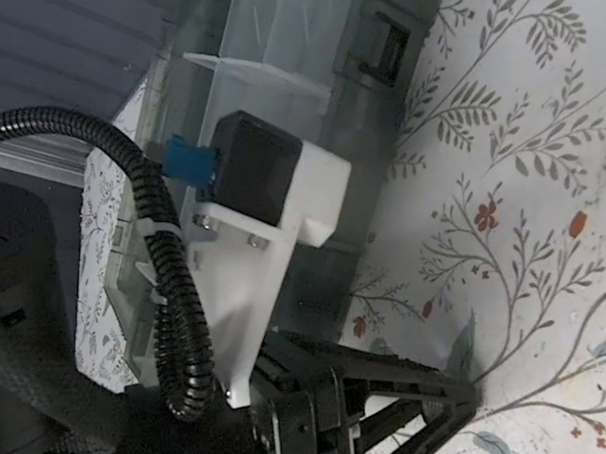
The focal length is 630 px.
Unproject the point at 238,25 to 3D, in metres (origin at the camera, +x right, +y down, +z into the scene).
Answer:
(-0.039, -0.114, 0.420)

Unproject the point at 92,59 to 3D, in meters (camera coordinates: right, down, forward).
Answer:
(-0.237, -0.171, 0.775)

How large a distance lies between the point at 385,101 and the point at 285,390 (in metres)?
0.18

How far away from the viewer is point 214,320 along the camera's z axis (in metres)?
0.22

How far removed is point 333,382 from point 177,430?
55 mm

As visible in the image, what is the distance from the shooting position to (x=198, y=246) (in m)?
0.23

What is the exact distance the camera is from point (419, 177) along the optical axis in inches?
12.94

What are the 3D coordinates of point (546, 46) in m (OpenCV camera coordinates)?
(0.106, -0.071, 0.279)

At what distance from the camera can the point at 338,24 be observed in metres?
0.38

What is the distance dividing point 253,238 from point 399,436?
0.14 m

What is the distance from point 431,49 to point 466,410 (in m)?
0.18

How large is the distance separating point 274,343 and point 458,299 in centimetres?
9.5

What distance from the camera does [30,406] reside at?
0.17 metres

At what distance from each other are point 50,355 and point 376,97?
21.4 centimetres

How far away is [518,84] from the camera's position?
0.944 ft

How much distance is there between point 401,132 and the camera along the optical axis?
1.143 ft

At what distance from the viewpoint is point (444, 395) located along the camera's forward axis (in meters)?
0.25

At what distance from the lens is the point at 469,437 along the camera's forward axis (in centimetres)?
26.5
